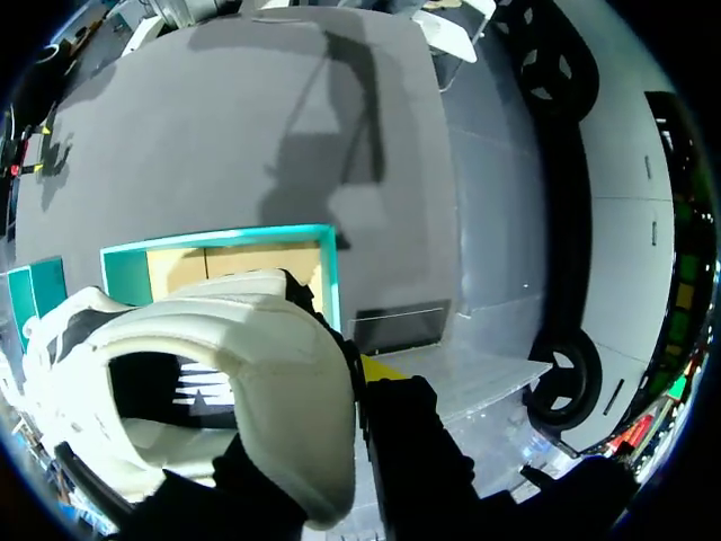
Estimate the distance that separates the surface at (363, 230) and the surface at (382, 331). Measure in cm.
They're about 20.4 cm apart.
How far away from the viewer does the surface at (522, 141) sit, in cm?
I'd say 134.9 cm.
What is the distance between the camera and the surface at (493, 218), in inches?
About 53.6 in.
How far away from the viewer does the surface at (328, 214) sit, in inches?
16.4 in from the camera.
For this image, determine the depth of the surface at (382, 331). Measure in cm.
Roughly 46.7 cm.
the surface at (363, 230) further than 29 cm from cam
Yes
